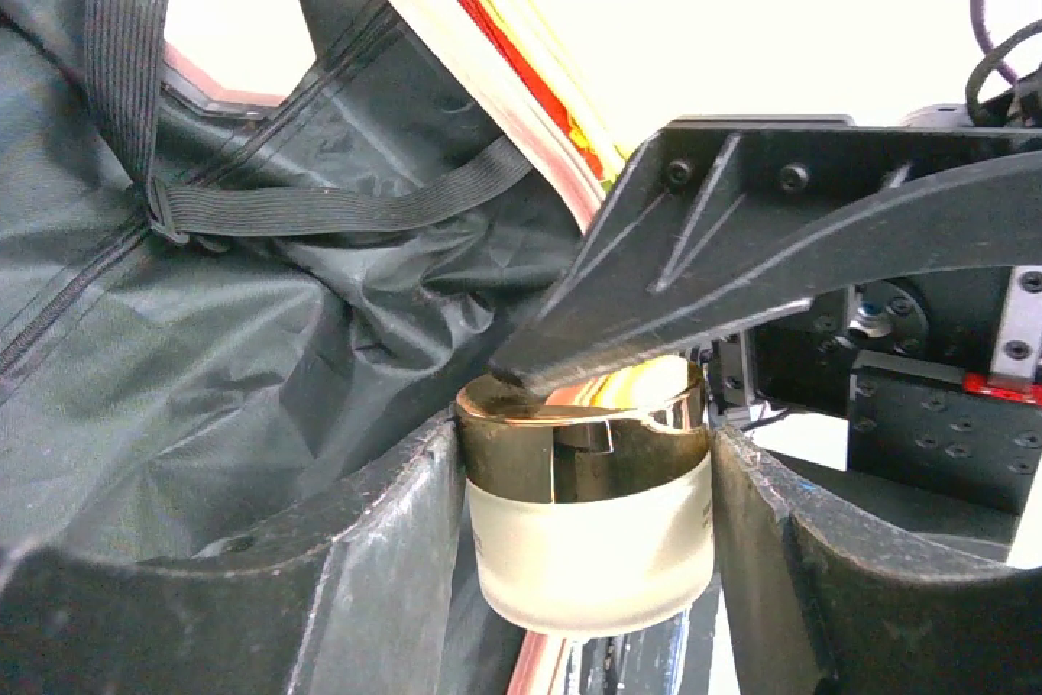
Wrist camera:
For a person standing where the camera is and facing the same way, which hand, right or left, is nearer to the luggage at (227, 361)?
left

Would pushing the gold-lidded jar at (585, 459) to the right, as seen from the camera, move it toward the luggage at (227, 361)?
no

